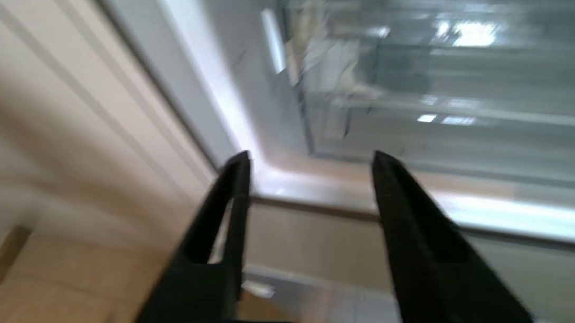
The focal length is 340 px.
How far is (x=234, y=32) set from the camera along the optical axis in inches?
7.38

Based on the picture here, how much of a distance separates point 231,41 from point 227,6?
2.1cm

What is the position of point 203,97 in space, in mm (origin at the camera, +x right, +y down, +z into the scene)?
(-55, -42, 223)

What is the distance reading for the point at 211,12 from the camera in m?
0.172

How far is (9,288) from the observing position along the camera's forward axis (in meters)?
1.152

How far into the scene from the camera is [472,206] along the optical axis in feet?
0.870

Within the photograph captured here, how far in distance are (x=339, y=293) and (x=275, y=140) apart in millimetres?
143

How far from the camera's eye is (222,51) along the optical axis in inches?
7.63

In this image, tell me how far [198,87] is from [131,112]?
99 millimetres

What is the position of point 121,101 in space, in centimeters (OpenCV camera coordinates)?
(-13.2, -4.8, 26.8)

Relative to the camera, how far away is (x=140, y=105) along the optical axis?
0.270m

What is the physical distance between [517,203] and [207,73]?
0.798 ft

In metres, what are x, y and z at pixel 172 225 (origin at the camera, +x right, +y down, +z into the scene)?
(-0.201, 0.111, 0.585)

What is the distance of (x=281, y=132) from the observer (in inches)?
10.46

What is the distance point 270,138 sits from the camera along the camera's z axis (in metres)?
0.265

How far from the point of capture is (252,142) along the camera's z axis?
0.859 feet
